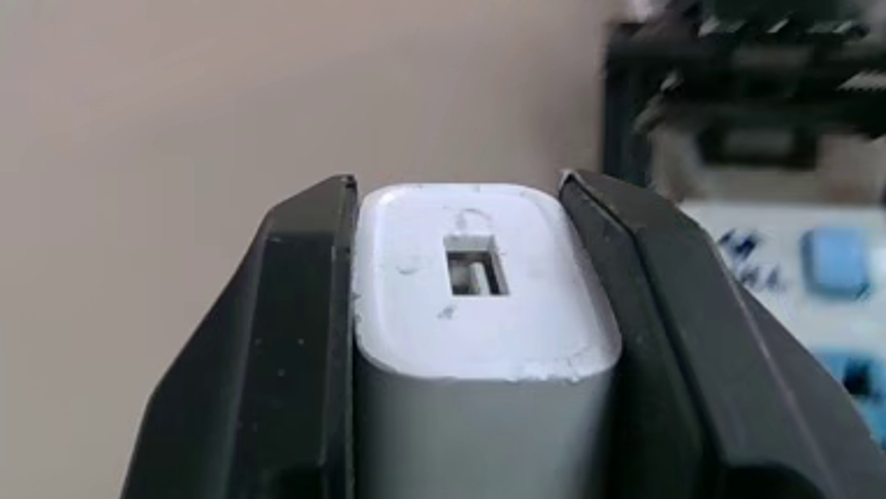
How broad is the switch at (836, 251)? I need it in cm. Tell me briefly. To grasp the switch at (836, 251), the gripper must open about 1.3 cm.
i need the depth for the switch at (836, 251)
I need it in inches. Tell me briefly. The switch at (836, 251) has a depth from the camera of 8.0 in.
